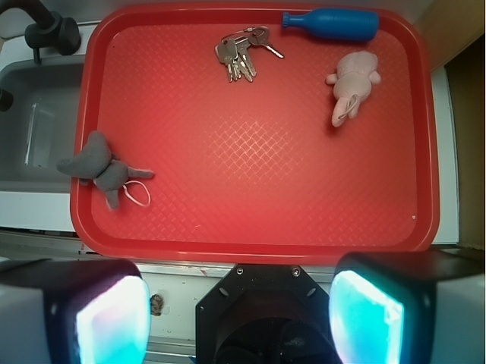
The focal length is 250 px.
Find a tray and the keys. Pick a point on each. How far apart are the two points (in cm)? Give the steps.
Tray: at (250, 236), depth ≈ 27.8 cm
Keys: at (239, 54), depth ≈ 29.4 cm
Difference in the image plane ≈ 21.3 cm
Depth difference = 29.4 − 27.8 = 1.6 cm
Straight-line distance = √(difference in the image plane² + depth difference²) = √(21.3² + 1.6²) = 21.4 cm
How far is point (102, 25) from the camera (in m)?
0.297
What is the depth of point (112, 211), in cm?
28.6
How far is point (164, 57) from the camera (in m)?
0.301
